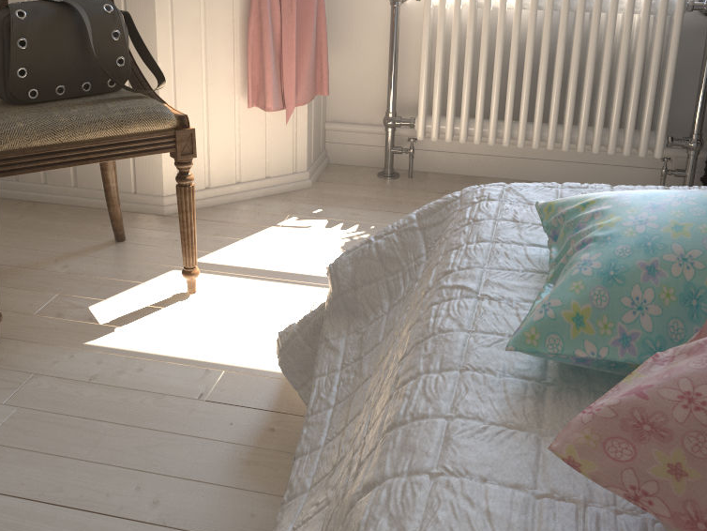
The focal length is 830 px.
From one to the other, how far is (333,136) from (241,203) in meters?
0.54

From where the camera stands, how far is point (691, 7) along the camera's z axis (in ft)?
8.25

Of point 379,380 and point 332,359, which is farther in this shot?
point 332,359

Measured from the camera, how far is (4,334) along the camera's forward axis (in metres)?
1.85

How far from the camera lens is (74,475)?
56.5 inches

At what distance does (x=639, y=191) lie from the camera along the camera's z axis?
94 cm

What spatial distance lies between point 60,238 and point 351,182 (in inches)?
39.6

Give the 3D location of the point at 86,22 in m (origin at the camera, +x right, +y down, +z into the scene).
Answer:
(-0.60, -0.55, 1.80)

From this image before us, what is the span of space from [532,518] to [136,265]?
5.64 feet

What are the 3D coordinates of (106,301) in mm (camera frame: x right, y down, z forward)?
(-600, 88, 2004)

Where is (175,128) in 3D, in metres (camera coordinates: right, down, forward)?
(-0.42, -0.32, 1.90)

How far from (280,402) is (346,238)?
2.74 feet

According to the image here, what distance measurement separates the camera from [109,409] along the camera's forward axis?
1608 mm

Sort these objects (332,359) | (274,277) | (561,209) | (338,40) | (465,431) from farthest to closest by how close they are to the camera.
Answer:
(338,40), (274,277), (332,359), (561,209), (465,431)

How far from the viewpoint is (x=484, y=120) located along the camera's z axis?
278 cm

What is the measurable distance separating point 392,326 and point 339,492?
1.29 ft

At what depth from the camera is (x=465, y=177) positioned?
295 cm

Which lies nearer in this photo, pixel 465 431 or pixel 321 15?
pixel 465 431

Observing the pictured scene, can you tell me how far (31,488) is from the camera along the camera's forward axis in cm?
140

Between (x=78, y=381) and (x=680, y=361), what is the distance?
4.34ft

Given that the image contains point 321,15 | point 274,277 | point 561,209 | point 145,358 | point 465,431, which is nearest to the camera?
point 465,431

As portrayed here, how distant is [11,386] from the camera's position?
5.45 feet

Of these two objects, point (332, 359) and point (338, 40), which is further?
point (338, 40)
